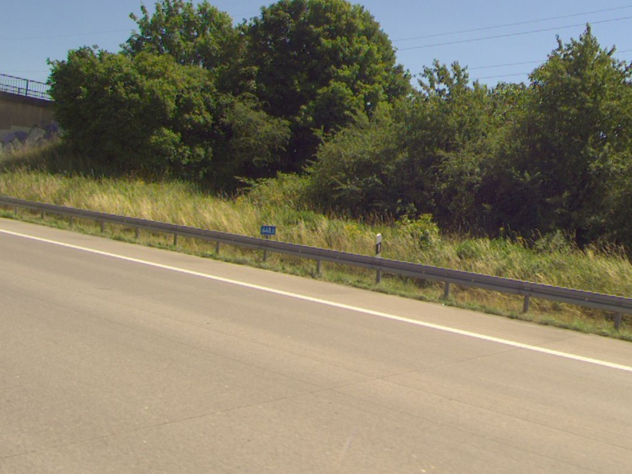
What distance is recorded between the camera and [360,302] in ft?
41.2

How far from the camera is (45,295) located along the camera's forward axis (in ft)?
30.8

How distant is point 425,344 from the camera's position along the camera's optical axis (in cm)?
856

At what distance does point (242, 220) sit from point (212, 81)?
22.9 metres

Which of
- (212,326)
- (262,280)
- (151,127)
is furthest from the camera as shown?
(151,127)

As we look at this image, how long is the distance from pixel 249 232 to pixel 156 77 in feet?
71.1

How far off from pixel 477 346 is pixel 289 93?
3514cm

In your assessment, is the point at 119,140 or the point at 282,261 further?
the point at 119,140

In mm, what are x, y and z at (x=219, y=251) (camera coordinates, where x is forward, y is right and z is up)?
(19762, -2777, -416)

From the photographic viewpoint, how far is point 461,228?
78.1 feet

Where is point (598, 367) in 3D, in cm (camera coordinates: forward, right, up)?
(808, 381, -172)

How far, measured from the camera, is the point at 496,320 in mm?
12219

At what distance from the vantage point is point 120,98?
37.4 m

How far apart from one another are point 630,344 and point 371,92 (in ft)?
109

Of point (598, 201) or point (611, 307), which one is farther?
point (598, 201)

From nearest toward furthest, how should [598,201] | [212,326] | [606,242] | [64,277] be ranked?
1. [212,326]
2. [64,277]
3. [606,242]
4. [598,201]

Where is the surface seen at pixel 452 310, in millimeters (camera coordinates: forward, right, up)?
(13076, 2873, -1491)

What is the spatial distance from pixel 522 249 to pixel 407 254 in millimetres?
3391

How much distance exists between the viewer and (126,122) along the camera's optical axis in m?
38.2

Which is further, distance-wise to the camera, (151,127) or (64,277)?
(151,127)

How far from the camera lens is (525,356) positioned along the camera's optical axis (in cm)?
843

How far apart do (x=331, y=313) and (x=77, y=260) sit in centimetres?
657

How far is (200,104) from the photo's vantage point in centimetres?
4170
